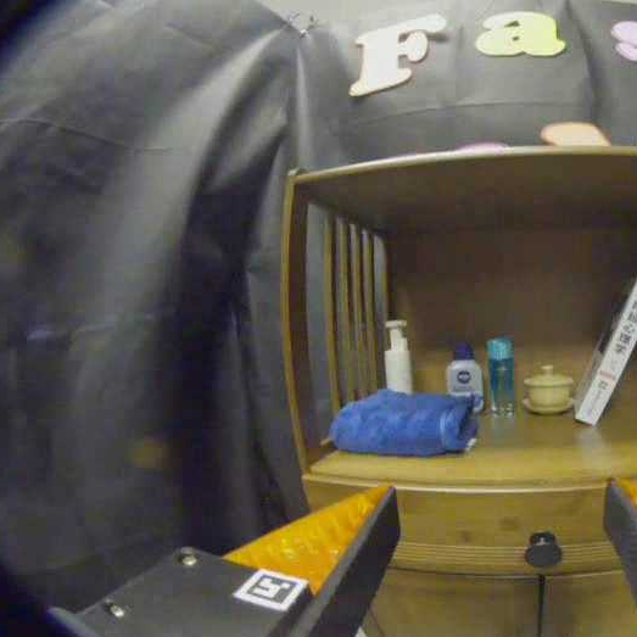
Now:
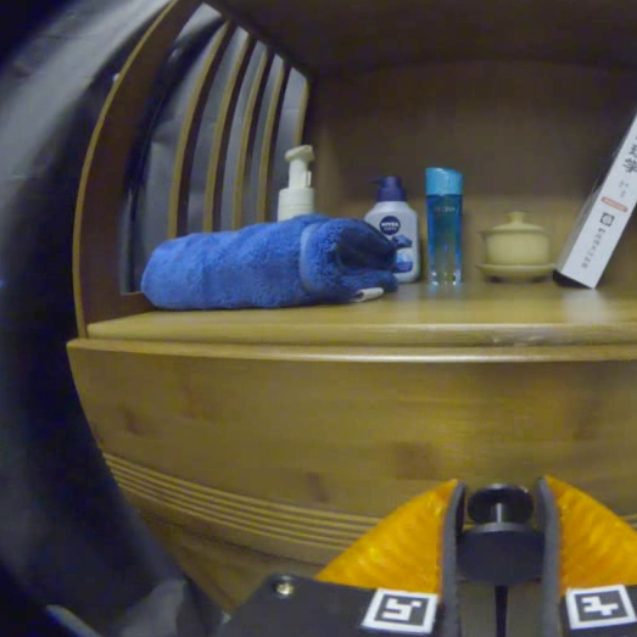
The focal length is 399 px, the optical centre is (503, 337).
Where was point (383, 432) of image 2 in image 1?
[497, 518]
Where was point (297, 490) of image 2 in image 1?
[455, 542]
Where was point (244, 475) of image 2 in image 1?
[427, 538]
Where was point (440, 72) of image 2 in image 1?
[487, 242]
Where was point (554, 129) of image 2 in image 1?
[573, 290]
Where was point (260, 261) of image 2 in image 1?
[420, 436]
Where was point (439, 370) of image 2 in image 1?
[520, 496]
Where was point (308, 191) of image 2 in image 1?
[406, 353]
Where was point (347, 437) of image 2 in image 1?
[482, 520]
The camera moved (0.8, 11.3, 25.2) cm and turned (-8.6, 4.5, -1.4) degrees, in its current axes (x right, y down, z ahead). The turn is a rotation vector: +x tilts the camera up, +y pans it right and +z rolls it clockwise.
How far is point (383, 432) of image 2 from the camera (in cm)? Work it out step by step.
In image 1: (497, 518)
Lens distortion: too large to triangulate
Depth ≈ 15.4 cm
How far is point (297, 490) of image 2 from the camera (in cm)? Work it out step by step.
In image 1: (455, 542)
Lens distortion: too large to triangulate
Depth ≈ 15.7 cm
